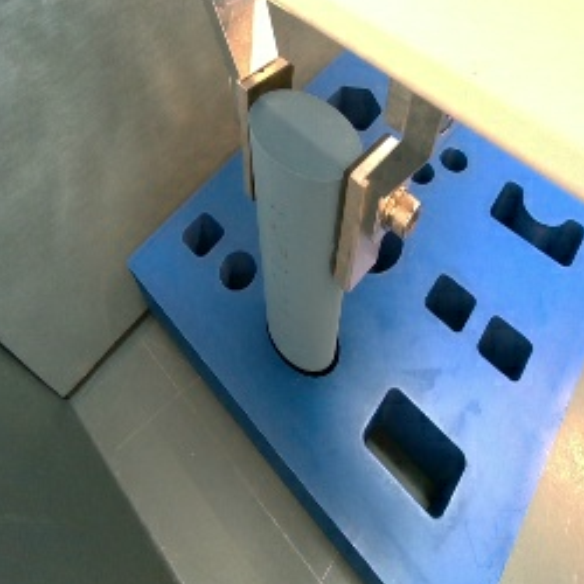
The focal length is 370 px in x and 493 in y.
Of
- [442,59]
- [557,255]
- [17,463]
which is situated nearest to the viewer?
[442,59]

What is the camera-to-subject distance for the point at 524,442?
0.176 m

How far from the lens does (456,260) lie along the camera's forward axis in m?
0.222

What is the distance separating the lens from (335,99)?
11.66 inches

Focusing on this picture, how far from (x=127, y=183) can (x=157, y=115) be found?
0.044 m

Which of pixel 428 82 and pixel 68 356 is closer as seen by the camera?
pixel 428 82

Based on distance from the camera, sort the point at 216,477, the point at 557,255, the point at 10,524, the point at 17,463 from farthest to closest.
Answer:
the point at 557,255, the point at 216,477, the point at 17,463, the point at 10,524

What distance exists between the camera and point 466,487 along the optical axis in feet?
0.553

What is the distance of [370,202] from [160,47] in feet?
0.733

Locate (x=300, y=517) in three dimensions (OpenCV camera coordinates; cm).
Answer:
(0.5, 9.7, 20.9)

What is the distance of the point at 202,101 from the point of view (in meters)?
0.280

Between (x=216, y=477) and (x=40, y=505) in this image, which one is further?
(x=216, y=477)

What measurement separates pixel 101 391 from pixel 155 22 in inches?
7.85

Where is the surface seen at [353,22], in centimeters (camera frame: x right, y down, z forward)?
(1.3, -4.4, 8.0)

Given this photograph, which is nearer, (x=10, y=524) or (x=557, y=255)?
(x=10, y=524)

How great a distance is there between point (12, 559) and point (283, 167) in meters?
0.146

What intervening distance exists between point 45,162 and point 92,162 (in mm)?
27

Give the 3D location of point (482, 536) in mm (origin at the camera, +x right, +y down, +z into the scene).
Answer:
(83, 80, 160)

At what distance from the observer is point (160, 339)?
259 mm

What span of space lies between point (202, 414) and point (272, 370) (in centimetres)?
6.9

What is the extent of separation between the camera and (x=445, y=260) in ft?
0.728

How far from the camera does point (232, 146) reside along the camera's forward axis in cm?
29.6

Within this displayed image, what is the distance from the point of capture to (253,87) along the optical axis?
12.7 centimetres
